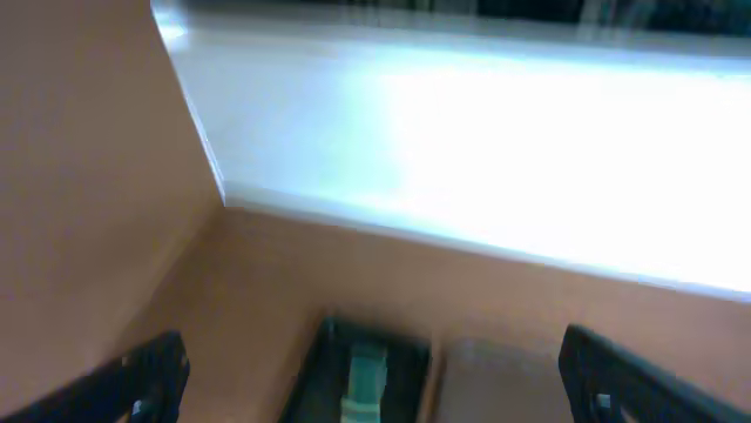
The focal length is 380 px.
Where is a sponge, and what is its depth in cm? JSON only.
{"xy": [366, 375], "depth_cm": 57.4}
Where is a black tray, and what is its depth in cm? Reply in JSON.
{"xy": [323, 364], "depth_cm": 60.2}
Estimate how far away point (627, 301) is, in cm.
67.3
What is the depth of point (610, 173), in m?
0.590
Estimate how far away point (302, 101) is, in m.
0.643
